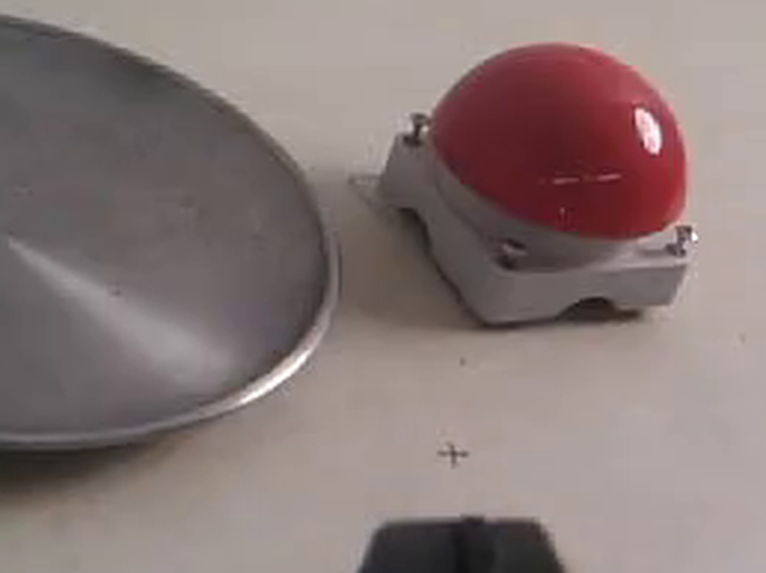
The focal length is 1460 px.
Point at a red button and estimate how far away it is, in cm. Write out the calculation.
Location: (562, 138)
Edges: (434, 142), (681, 142)
Apparent size = 681 - 434 = 247 px
Actual size ≈ 8.2 cm
Depth = focal length * actual size / apparent size = 1460 * 8.2 / 247 = 48.5 cm
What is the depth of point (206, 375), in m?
0.400
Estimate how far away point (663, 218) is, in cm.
48.1
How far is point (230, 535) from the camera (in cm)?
36.9
